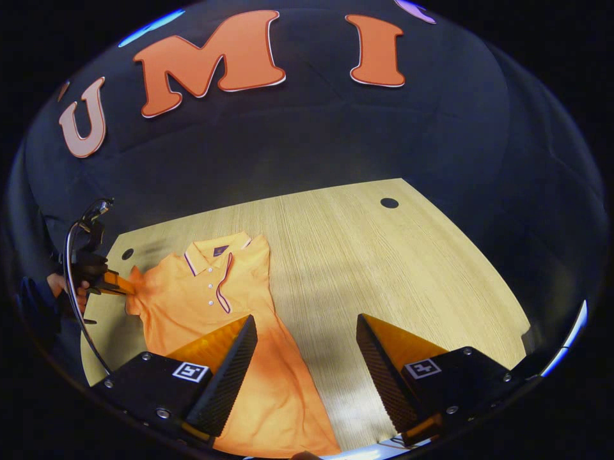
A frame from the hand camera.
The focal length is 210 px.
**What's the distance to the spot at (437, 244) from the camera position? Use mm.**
399

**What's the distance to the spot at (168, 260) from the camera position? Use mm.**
425

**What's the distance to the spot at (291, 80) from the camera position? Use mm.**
340

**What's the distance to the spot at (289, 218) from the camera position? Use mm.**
538

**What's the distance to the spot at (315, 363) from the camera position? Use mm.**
241

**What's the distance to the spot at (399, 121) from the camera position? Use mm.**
460

